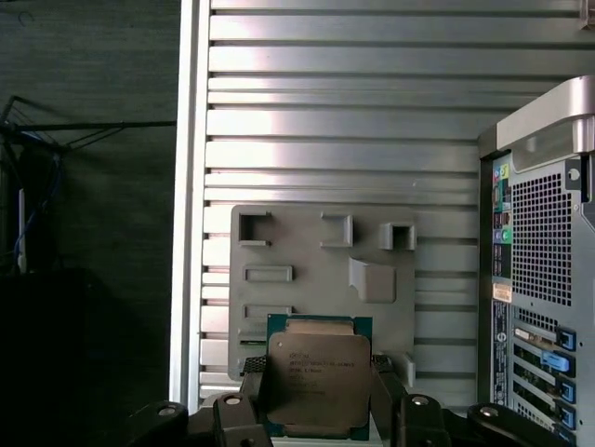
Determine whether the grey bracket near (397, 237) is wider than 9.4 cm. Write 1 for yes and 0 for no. 0
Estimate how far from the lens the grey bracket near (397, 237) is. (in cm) around 42.0 cm
